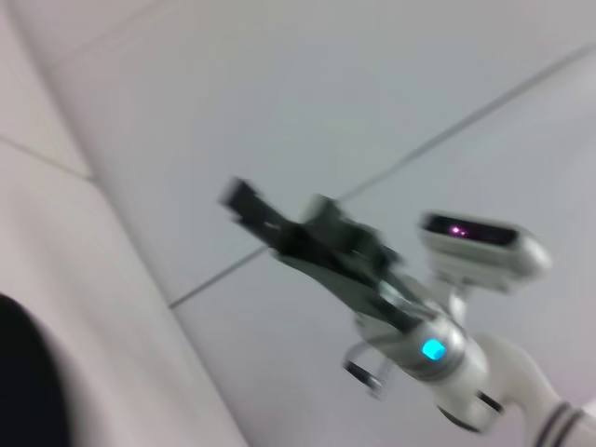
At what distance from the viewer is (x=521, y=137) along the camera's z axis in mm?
719

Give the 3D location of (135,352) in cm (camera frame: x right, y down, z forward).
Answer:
(-15.2, 12.3, 55.6)

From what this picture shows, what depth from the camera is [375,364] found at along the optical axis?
0.718 m

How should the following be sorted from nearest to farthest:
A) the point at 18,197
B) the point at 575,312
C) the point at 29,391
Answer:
the point at 29,391 → the point at 18,197 → the point at 575,312

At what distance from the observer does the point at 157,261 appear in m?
0.751

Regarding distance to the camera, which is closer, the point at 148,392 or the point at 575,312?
the point at 148,392

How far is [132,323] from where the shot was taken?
1.940 feet

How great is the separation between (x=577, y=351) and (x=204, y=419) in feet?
1.474

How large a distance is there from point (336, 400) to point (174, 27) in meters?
0.537

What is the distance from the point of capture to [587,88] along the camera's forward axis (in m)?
0.716

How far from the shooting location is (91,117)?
2.535 feet

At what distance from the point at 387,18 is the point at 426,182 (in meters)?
0.221

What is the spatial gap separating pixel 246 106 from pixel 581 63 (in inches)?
16.85

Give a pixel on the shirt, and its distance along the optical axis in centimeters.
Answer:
(23,382), 35.3 centimeters

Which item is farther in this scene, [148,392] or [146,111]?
[146,111]

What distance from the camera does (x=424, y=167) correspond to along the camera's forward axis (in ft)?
2.386

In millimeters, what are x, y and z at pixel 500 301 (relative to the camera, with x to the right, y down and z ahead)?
(258, 92, 705)

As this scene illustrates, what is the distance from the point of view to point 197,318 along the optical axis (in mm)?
740
